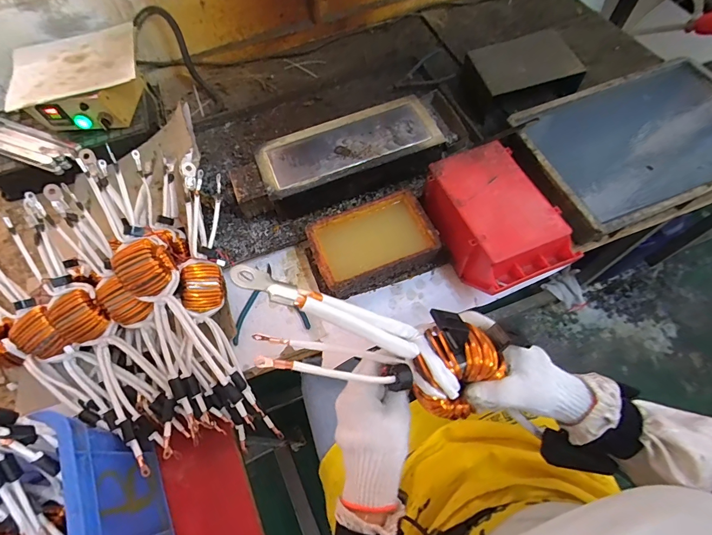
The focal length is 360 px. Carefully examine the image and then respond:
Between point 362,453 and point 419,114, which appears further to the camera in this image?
point 419,114

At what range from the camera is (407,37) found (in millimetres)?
969

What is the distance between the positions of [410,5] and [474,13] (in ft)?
0.609

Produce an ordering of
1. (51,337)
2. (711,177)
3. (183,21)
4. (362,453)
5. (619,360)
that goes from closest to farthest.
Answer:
(362,453)
(51,337)
(711,177)
(183,21)
(619,360)

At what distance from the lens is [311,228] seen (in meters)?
0.631

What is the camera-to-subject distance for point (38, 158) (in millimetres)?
749

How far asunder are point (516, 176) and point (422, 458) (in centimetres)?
47.0

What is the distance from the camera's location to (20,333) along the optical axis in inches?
21.85

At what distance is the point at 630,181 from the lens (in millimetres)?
727

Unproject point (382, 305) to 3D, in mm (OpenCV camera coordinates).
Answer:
(46, 66, 628)

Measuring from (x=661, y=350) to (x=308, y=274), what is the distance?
161.5cm

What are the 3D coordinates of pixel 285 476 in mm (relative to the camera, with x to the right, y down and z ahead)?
(-198, 586, 1008)

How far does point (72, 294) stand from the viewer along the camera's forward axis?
0.552 metres

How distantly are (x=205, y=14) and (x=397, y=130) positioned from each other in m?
0.603

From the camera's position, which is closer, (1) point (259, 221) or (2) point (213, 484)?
(2) point (213, 484)

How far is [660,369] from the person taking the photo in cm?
144.8

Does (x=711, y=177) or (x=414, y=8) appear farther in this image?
(x=414, y=8)

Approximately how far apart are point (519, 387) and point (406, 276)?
0.343 metres

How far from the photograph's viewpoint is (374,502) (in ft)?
1.003

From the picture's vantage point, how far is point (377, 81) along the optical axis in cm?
92.6

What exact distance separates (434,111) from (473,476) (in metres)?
0.672

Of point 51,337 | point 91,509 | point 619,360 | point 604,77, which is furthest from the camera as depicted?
point 619,360

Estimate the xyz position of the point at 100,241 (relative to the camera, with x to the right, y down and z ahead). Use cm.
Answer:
(-40.4, -4.1, 56.9)
